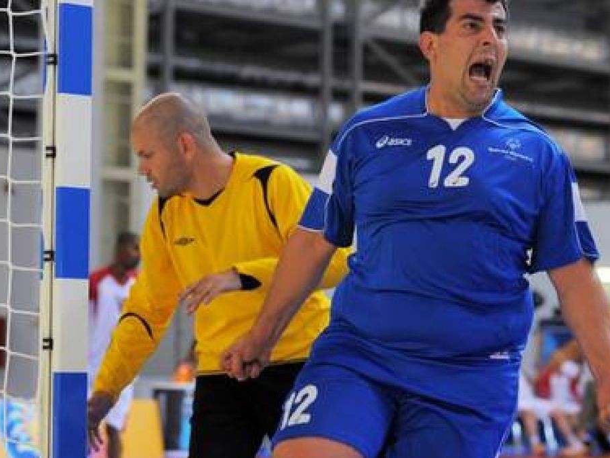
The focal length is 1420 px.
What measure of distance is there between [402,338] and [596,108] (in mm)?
31829

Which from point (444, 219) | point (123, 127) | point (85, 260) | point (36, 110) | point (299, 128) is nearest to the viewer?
point (444, 219)

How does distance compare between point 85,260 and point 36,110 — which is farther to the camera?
point 36,110

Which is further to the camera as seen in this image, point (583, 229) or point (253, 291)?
point (253, 291)

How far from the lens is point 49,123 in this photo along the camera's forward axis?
4.43 metres

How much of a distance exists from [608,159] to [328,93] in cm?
932

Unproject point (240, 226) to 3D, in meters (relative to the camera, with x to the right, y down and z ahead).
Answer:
(-0.21, -0.01, 4.70)

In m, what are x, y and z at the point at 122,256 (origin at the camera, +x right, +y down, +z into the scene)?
(-1.38, 0.20, 10.68)

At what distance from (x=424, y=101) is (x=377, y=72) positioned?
88.1 ft

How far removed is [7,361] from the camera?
5212mm

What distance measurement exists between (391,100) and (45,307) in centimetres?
125

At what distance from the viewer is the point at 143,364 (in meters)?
5.11

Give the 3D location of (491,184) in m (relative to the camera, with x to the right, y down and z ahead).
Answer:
(0.48, -0.11, 3.66)

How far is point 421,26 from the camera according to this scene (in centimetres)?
387

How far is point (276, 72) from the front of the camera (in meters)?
29.5

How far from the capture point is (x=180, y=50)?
92.3 ft

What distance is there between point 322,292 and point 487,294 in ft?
4.31

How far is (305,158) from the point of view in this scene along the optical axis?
1153 inches

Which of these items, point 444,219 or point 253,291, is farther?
point 253,291

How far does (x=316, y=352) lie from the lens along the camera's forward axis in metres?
3.84

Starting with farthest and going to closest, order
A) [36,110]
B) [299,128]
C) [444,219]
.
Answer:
[299,128] > [36,110] > [444,219]

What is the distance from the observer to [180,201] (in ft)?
15.8

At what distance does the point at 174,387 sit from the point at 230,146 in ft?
49.1
